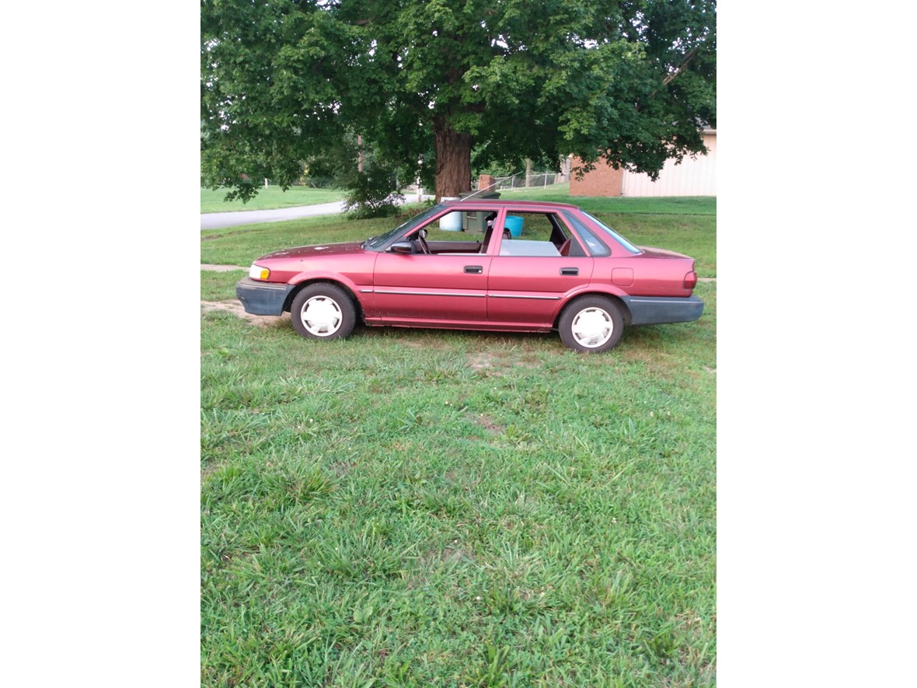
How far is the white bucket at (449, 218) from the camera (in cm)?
469.1
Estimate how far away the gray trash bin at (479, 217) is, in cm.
467.2
